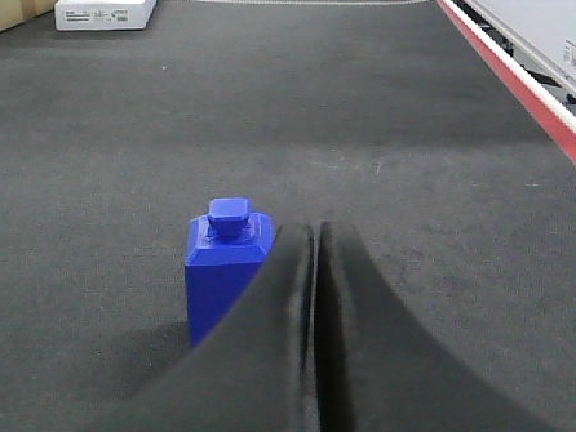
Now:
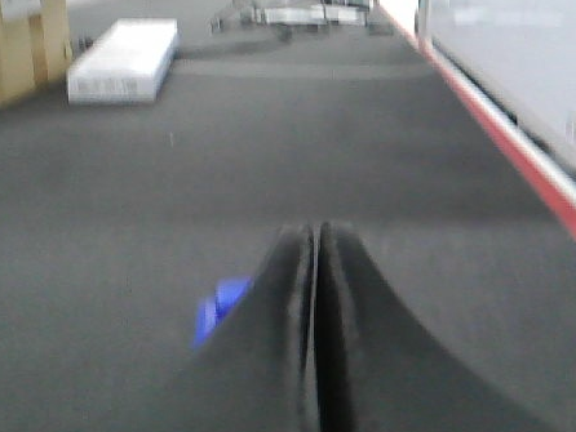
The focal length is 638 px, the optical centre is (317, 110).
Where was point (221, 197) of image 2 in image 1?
[214, 123]
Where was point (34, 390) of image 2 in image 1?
[28, 301]
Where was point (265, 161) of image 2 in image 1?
[258, 88]
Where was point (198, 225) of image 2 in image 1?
[191, 148]
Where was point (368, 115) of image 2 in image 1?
[363, 44]
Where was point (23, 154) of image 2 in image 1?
[13, 81]
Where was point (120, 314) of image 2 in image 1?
[114, 231]
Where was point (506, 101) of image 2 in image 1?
[503, 30]
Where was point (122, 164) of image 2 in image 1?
[113, 91]
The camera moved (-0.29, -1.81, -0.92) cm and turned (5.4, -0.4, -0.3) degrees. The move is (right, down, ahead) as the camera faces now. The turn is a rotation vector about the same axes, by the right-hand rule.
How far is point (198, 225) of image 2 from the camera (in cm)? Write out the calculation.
Match in image 1: (191, 148)
Lens distortion: small
Corrected for the turn = (191, 148) rotated by (-5.4, 0.4, 0.3) degrees = (194, 208)
Disparity in y = 208 - 225 = -17 px
Pixels from centre = 208 - 110 = 98 px
Depth = (focal length * move down - pixels from centre * move ahead) / disparity = (638 * (-1.81) - 98 * (-0.92)) / (-17) = (-1154.78 - (-90.16)) / (-17) = -1064.62 / (-17) = 62.6 cm
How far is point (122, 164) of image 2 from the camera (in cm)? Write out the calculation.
Match in image 1: (113, 91)
Lens distortion: small
Corrected for the turn = (113, 91) rotated by (-5.4, 0.4, 0.3) degrees = (118, 150)
Disparity in y = 150 - 164 = -14 px
Pixels from centre = 150 - 110 = 40 px
Depth = (focal length * move down - pixels from centre * move ahead) / disparity = (638 * (-1.81) - 40 * (-0.92)) / (-14) = (-1154.78 - (-36.8)) / (-14) = -1117.98 / (-14) = 79.9 cm
